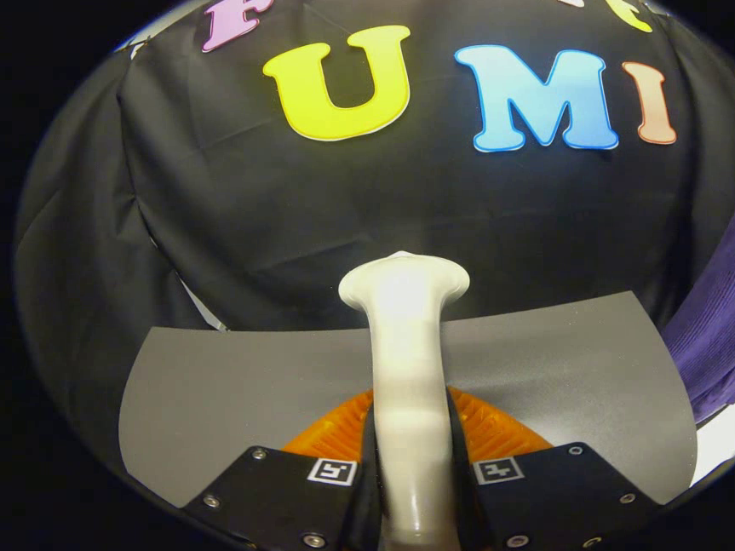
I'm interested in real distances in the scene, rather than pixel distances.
distance from the point at (501, 206) to the point at (232, 396) is roughly 605 millimeters
The photo places the point at (249, 120) at a depth of 448 millimeters.
In camera coordinates, the point at (243, 305) has a depth of 742 millimeters.
Straight-line distance, the point at (249, 120) to the point at (517, 255): 707 millimeters.
Measured from the camera, the point at (444, 209) is 563 millimeters away.
The 3D distance between the point at (243, 305) and the point at (505, 425) comes to 774 millimeters.
Looking at the point at (232, 396) and the point at (501, 206), the camera sits closer to the point at (232, 396).
